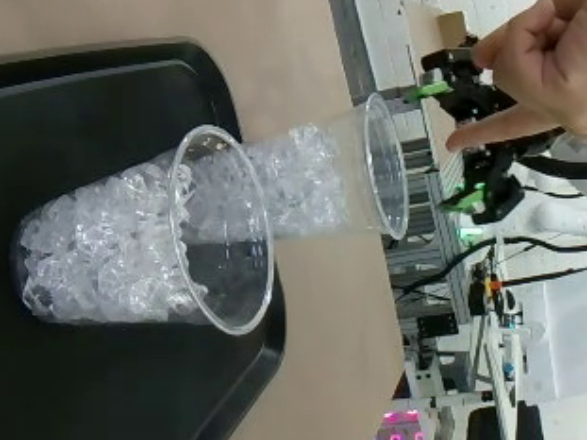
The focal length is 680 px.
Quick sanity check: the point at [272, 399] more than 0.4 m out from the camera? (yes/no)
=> Yes
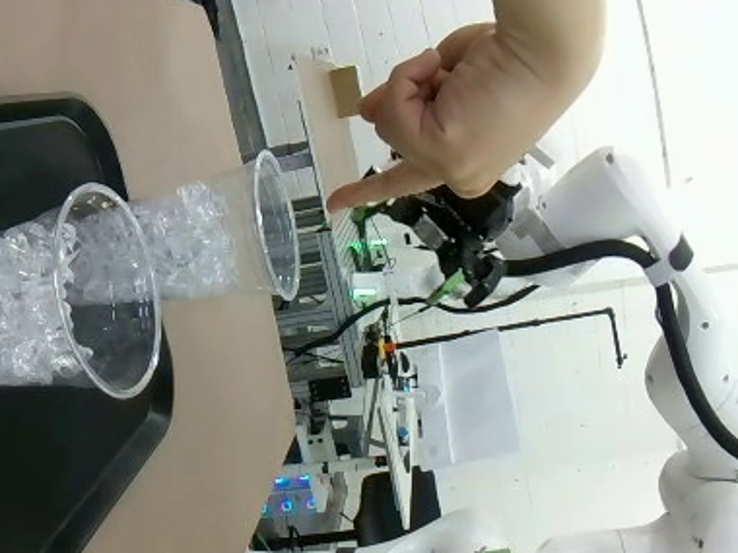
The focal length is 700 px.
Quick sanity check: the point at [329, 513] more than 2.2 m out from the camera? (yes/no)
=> Yes
